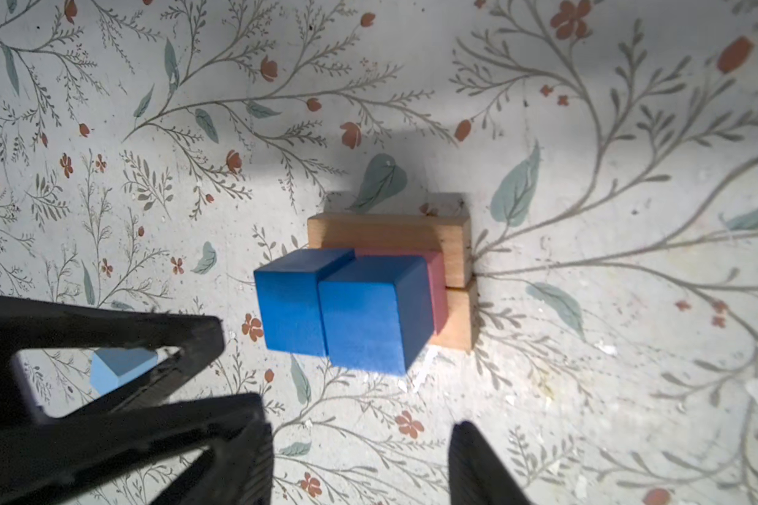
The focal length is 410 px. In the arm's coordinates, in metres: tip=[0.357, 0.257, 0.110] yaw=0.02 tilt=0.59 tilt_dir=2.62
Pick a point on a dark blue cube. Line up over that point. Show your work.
Dark blue cube: at (377, 295)
Going straight down, the gripper lands at: (461, 307)
Offset right in the picture ≈ -0.015 m
Offset up in the picture ≈ 0.017 m
Picture right, in the arm's axes = (cos(yaw), sin(yaw)) = (cos(0.02), sin(0.02)) = (1.000, 0.020)
Picture up, in the arm's axes = (-sin(yaw), cos(yaw)) = (-0.020, 1.000)
Move = offset right · picture right + offset up · picture up = -0.015 · (1.000, 0.020) + 0.017 · (-0.020, 1.000) = (-0.015, 0.017) m
Target = tip + move = (0.357, 0.257) + (-0.015, 0.017) = (0.342, 0.274) m
Length of the move = √((-0.015)² + 0.017²) = 0.023 m
Lined up to begin with (within 0.02 m)? 0.023 ≥ 0.02, so no
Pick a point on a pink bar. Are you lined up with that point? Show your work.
Pink bar: at (434, 257)
Going straight down, the gripper lands at: (461, 307)
Offset right in the picture ≈ -0.009 m
Offset up in the picture ≈ 0.020 m
Picture right, in the arm's axes = (cos(yaw), sin(yaw)) = (cos(0.02), sin(0.02)) = (1.000, 0.020)
Picture up, in the arm's axes = (-sin(yaw), cos(yaw)) = (-0.020, 1.000)
Move = offset right · picture right + offset up · picture up = -0.009 · (1.000, 0.020) + 0.020 · (-0.020, 1.000) = (-0.009, 0.020) m
Target = tip + move = (0.357, 0.257) + (-0.009, 0.020) = (0.348, 0.277) m
Length of the move = √((-0.009)² + 0.020²) = 0.022 m
Lined up (within 0.02 m)? 0.022 ≥ 0.02, so no
